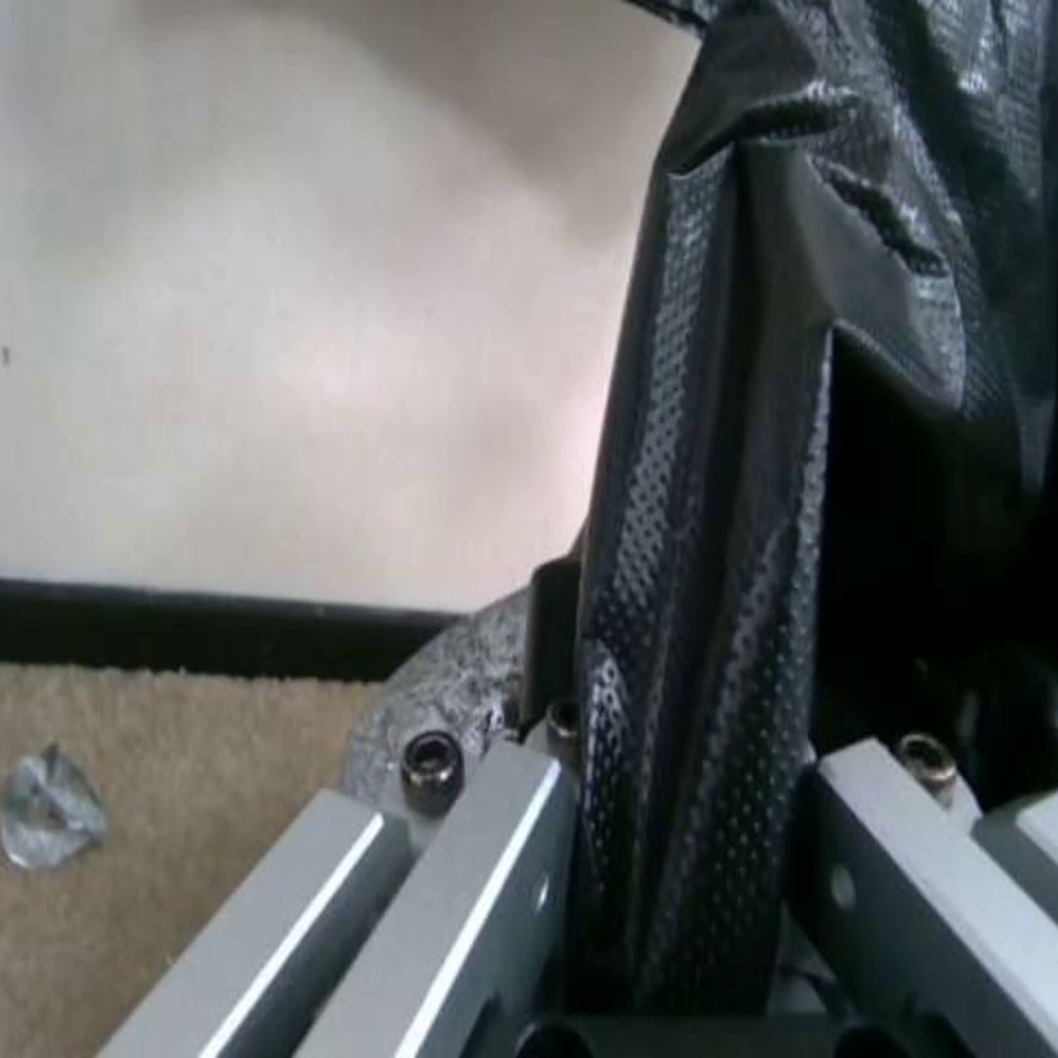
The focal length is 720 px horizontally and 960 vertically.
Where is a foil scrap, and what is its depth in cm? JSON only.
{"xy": [47, 807], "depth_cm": 39.9}
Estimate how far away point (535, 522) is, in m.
0.491
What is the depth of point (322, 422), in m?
0.420
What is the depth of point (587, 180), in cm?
39.3
